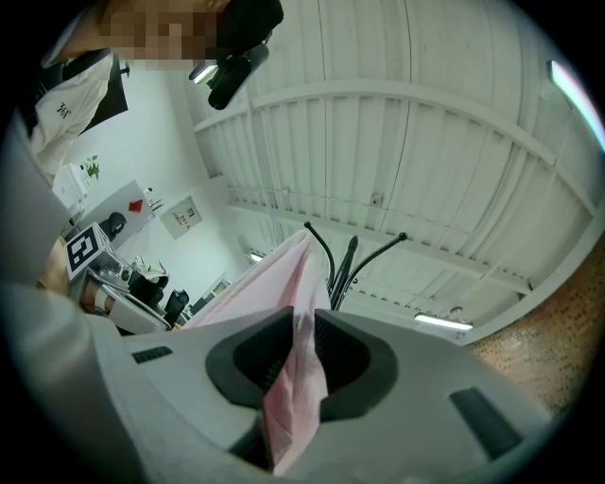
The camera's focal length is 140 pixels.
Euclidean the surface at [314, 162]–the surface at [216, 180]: 1.8 m
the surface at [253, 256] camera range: 2.8 m
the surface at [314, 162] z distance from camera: 1.5 m
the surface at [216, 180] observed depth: 2.2 m
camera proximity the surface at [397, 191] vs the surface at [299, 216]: the surface at [397, 191]
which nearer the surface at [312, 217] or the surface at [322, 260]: the surface at [312, 217]
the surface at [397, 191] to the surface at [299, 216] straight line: 1.3 m
